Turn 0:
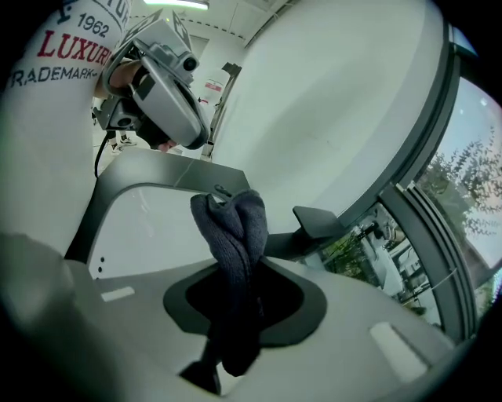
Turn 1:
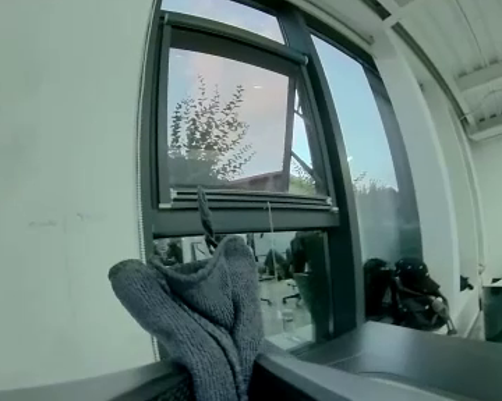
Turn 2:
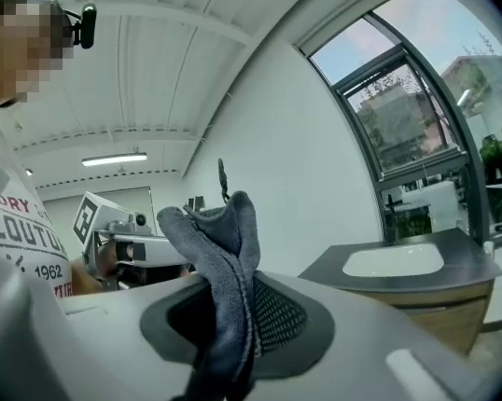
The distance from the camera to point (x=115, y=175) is 294.1 cm.
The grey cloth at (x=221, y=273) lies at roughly 7.7 cm from the camera.
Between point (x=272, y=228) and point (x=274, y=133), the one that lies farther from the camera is point (x=272, y=228).
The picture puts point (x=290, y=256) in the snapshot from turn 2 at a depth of 129.5 cm.
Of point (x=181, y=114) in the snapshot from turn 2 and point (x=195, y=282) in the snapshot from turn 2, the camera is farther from point (x=181, y=114) in the snapshot from turn 2.
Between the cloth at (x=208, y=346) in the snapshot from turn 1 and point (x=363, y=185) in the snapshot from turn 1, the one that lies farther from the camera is point (x=363, y=185) in the snapshot from turn 1.
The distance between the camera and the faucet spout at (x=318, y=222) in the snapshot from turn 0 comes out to 12.3 cm.
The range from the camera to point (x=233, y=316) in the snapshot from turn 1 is 8.3 cm.
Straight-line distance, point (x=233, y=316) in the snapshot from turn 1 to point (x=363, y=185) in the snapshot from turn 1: 129.8 cm.
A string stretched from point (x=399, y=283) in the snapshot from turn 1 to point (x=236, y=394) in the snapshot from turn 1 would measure 136.3 cm.
